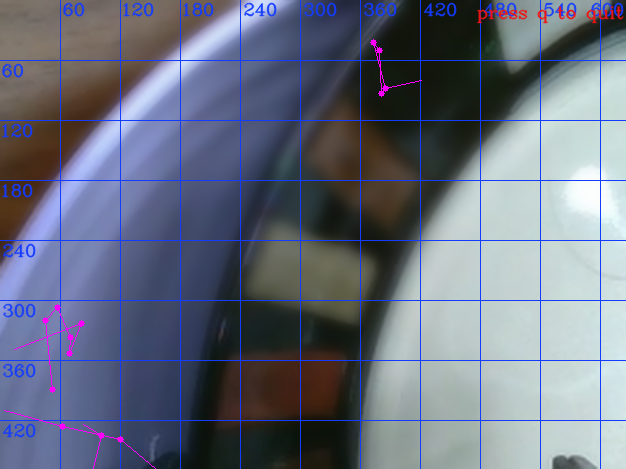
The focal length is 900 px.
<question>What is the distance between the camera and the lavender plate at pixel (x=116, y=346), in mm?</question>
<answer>The picture puts the lavender plate at pixel (x=116, y=346) at a depth of 147 mm.</answer>
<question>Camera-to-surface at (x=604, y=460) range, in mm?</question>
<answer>The surface at (x=604, y=460) lies at roughly 187 mm from the camera.</answer>
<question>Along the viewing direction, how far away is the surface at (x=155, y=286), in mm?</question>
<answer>The range from the camera to the surface at (x=155, y=286) is 151 mm.</answer>
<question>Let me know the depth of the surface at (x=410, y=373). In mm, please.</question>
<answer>The surface at (x=410, y=373) is at a depth of 160 mm.</answer>
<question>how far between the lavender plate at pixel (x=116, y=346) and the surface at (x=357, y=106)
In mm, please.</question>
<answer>Measured in 3D, the distance from the lavender plate at pixel (x=116, y=346) to the surface at (x=357, y=106) is 54 mm.</answer>
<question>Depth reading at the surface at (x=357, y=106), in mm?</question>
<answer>The surface at (x=357, y=106) appears at a camera distance of 137 mm.</answer>
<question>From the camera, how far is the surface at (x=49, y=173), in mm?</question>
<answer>From where the picture was taken, the surface at (x=49, y=173) is about 168 mm away.</answer>
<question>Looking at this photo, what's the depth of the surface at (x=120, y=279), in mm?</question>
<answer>The depth of the surface at (x=120, y=279) is 146 mm.</answer>
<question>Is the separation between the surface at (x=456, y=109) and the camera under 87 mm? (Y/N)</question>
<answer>N.</answer>
